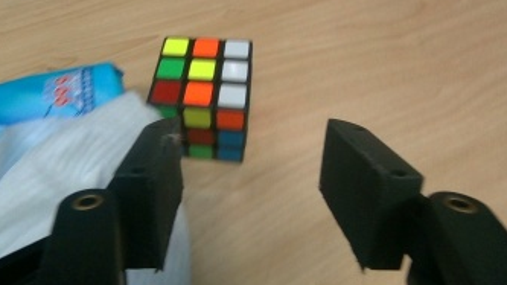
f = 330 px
From the image, the width of the multicoloured plastic puzzle cube at column 201, row 89 is estimated at 5 cm.
The multicoloured plastic puzzle cube at column 201, row 89 has a depth from the camera of 18 cm.
